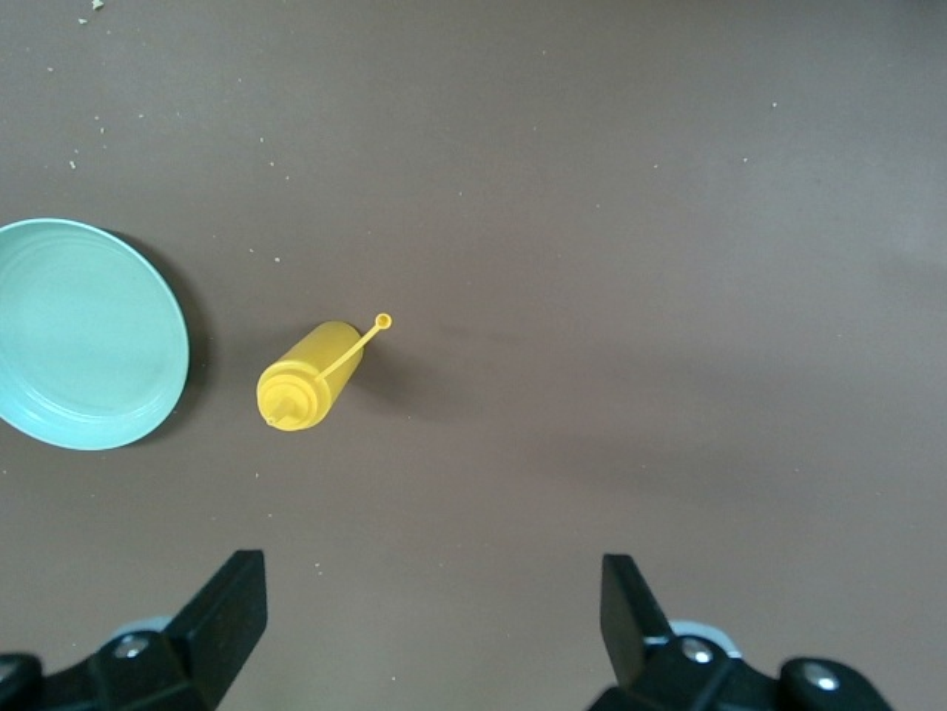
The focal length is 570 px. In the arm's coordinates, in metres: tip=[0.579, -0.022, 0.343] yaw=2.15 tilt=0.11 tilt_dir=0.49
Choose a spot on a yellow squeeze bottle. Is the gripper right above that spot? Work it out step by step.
Yellow squeeze bottle: at (298, 391)
Spot straight below the gripper: (464, 338)
Gap right in the image: about -0.100 m
Gap up in the image: about -0.004 m
Image right, in the arm's axes = (cos(yaw), sin(yaw)) = (cos(2.15), sin(2.15)) = (-0.547, 0.837)
Image up, in the arm's axes = (-sin(yaw), cos(yaw)) = (-0.837, -0.547)
Move = gap right * image right + gap up * image up = -0.100 * (-0.547, 0.837) + (-0.004) * (-0.837, -0.547) = (0.058, -0.082) m
Target = tip + move = (0.579, -0.022) + (0.058, -0.082) = (0.637, -0.104) m
Distance to move = sqrt(0.058^2 + (-0.082)^2) = 0.100 m
Lined up (within 0.02 m)? 0.100 >= 0.02, so no
